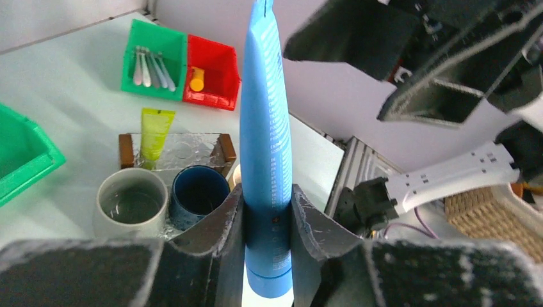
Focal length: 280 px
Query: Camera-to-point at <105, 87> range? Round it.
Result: Approximately 58 cm
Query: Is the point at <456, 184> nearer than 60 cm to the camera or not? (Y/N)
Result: Y
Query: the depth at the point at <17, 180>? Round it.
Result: Approximately 37 cm
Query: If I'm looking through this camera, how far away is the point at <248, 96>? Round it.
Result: Approximately 10 cm
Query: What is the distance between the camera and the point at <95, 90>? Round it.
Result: Approximately 57 cm
